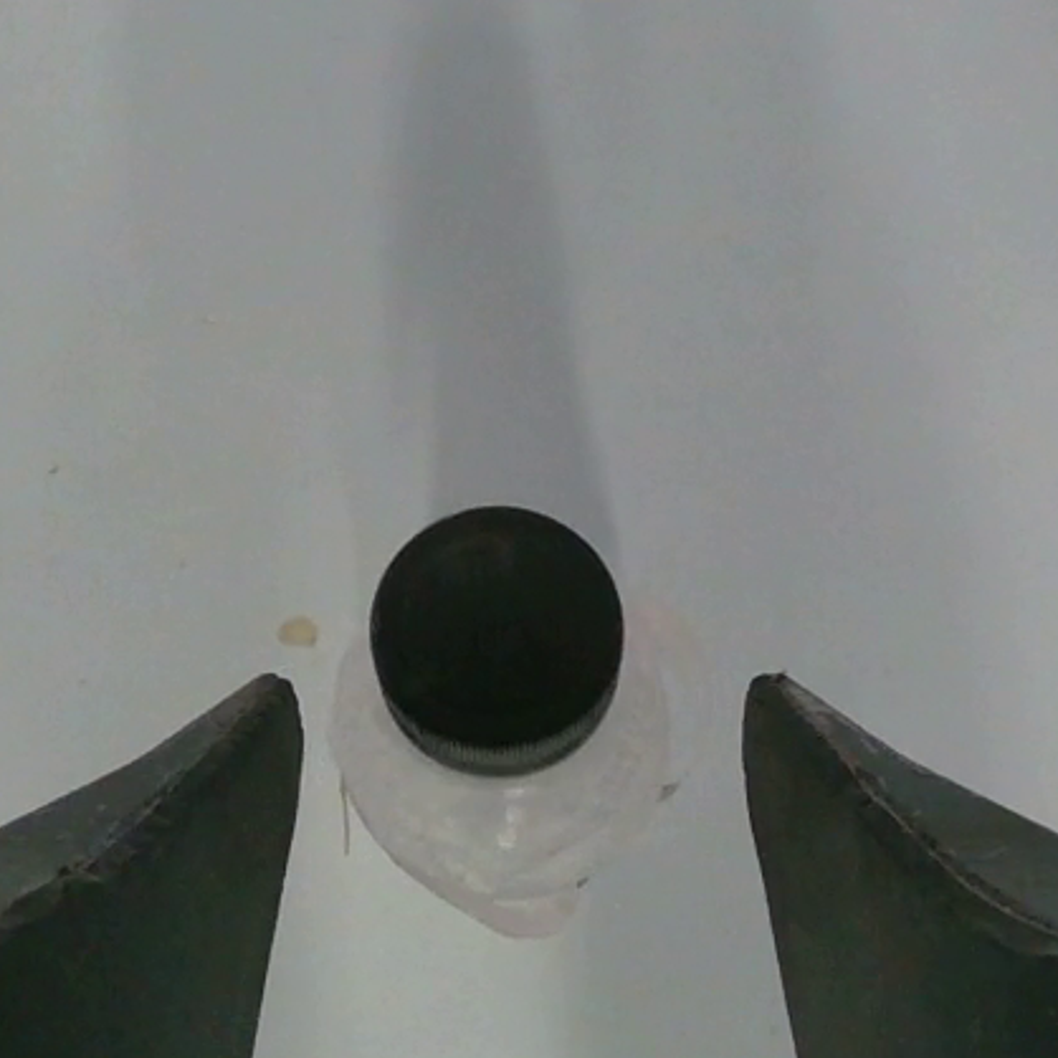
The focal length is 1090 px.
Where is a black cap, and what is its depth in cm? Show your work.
Position in the image: (494, 601)
Endpoints: (497, 507), (497, 775)
Size in the image = 775 - 507 = 268 px
True size ≈ 3.1 cm
Distance from the camera = focal length × true size / size in the image = 1090 × 3.1 / 268 = 12.6 cm
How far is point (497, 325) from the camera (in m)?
0.314
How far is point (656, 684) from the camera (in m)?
0.280
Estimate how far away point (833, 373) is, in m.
0.308
